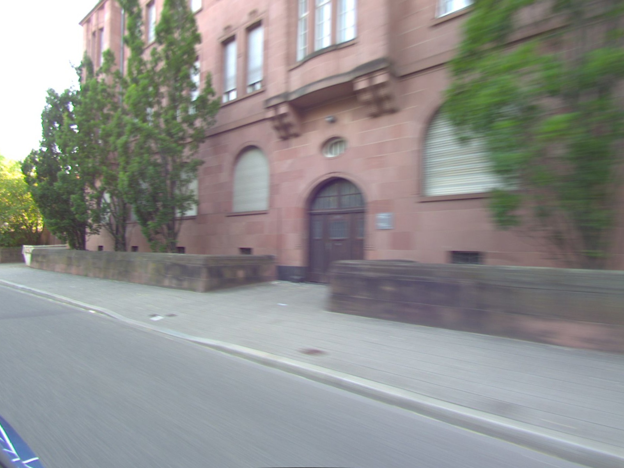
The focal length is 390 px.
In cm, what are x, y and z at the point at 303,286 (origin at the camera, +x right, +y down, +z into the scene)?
(-26, 154, 1178)

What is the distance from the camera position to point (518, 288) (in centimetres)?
564

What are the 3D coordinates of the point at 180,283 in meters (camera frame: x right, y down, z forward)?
(-3.92, 1.44, 11.53)

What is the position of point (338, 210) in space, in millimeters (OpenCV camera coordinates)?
(814, -692, 11930)

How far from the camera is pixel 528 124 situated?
17.3 ft

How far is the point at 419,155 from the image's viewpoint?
992cm

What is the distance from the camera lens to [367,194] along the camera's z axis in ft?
35.8

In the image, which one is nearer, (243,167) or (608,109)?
(608,109)

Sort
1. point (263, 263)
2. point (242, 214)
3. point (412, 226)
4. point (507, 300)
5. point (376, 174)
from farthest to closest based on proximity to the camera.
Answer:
1. point (242, 214)
2. point (263, 263)
3. point (376, 174)
4. point (412, 226)
5. point (507, 300)

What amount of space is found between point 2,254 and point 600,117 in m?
34.3

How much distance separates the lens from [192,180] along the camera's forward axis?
14.6 meters

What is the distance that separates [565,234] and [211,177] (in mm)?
12793

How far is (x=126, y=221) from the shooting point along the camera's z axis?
679 inches

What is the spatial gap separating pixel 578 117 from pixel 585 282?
2.08m

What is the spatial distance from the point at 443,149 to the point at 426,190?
1.07 metres

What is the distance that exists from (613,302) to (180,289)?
10.2 meters

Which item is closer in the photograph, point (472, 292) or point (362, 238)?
point (472, 292)

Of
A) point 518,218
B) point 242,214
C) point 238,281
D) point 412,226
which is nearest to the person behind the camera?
point 518,218

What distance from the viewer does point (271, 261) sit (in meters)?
12.9

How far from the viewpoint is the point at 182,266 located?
11.5m

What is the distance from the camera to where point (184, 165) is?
47.6ft

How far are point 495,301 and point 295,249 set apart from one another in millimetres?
7625
